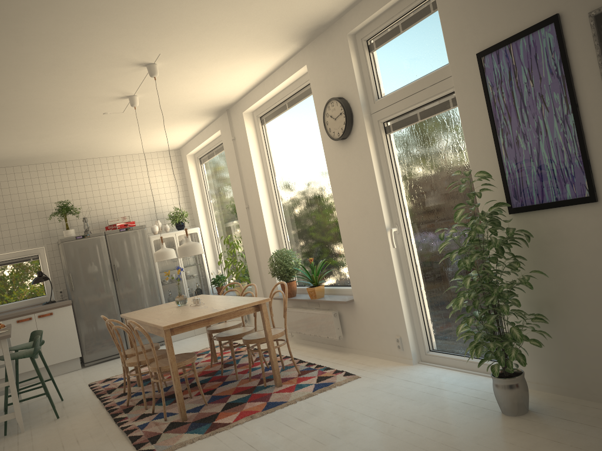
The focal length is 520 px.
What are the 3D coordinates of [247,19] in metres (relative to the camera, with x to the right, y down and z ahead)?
(-0.40, -1.53, 3.94)

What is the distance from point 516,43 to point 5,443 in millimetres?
4843

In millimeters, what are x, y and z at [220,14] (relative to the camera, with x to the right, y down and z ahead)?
(-583, -1496, 3758)

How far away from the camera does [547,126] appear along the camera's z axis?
2856 mm

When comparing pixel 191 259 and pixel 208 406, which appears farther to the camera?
pixel 191 259

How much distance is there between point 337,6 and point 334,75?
61cm

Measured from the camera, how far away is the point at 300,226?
19.1 ft

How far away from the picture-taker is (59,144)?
21.4ft

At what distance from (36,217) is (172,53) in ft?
13.9

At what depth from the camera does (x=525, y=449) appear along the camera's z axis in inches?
100.0

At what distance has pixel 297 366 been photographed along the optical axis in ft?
16.0

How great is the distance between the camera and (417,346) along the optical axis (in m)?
4.26

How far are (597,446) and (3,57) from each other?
437cm

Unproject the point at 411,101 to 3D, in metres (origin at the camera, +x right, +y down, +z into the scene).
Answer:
(0.82, -0.89, 3.86)

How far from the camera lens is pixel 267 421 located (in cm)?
361

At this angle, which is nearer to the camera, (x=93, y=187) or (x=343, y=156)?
(x=343, y=156)

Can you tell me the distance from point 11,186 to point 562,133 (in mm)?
6995

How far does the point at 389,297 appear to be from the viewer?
4.35 metres

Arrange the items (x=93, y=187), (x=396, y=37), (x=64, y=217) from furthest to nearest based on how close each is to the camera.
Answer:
(x=93, y=187) → (x=64, y=217) → (x=396, y=37)

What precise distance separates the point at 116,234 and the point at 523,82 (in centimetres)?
591

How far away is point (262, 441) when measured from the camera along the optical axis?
130 inches

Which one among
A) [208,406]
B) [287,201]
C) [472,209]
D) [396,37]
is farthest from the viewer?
[287,201]
